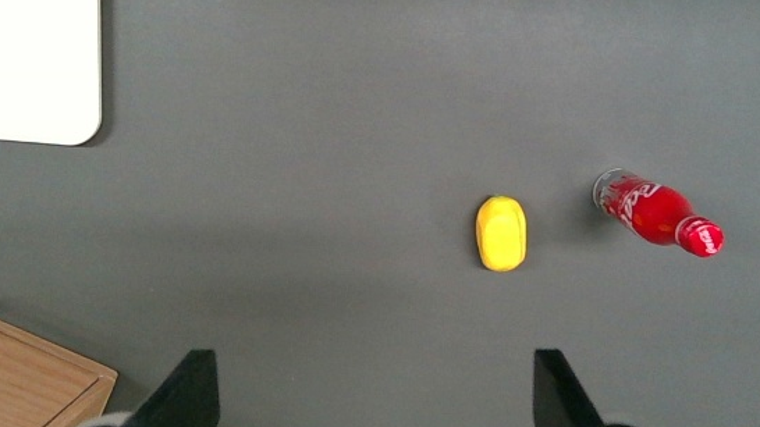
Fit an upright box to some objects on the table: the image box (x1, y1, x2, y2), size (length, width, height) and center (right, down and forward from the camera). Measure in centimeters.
red soda bottle: [593, 168, 724, 257], [4.4, 4.1, 18.1], [23.4, -0.7, 47.3] cm
yellow plastic object: [476, 196, 526, 271], [7.5, 4.6, 4.2], [12.4, 1.9, 55.7] cm

